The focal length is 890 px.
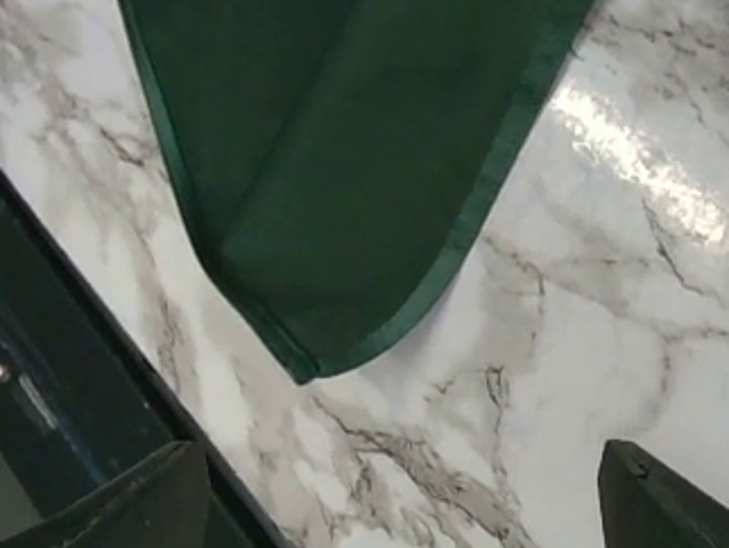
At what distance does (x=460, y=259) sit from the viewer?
0.270m

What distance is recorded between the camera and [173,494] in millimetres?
130

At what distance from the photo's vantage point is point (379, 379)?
11.83 inches

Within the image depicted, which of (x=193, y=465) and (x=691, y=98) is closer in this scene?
(x=193, y=465)

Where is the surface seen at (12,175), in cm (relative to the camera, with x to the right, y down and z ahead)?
(-16.5, -4.5, 43.6)

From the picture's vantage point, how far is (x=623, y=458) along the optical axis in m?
0.132

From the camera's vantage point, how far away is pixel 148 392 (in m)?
0.403

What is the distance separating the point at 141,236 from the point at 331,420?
0.119 metres

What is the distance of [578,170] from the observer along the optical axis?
24.1 cm

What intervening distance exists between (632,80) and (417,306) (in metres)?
0.096

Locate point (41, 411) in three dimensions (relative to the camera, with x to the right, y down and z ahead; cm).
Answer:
(-15.9, 6.9, 45.0)

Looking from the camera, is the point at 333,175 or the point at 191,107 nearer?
the point at 333,175

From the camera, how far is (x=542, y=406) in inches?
10.20

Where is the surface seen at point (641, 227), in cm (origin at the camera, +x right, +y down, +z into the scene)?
(7.3, -1.2, 23.1)

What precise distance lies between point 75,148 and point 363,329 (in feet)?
0.577

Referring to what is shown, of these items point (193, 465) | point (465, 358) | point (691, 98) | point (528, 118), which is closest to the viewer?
point (193, 465)

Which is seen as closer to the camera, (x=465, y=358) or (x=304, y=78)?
(x=465, y=358)

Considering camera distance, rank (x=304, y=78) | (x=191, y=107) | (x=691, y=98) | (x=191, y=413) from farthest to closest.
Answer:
(x=191, y=413) → (x=191, y=107) → (x=304, y=78) → (x=691, y=98)

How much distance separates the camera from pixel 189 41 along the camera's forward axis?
0.335 meters

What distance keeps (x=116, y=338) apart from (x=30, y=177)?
8.5 cm

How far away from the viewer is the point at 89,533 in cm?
10.4

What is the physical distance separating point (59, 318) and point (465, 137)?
252 mm

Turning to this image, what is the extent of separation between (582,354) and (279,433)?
137mm
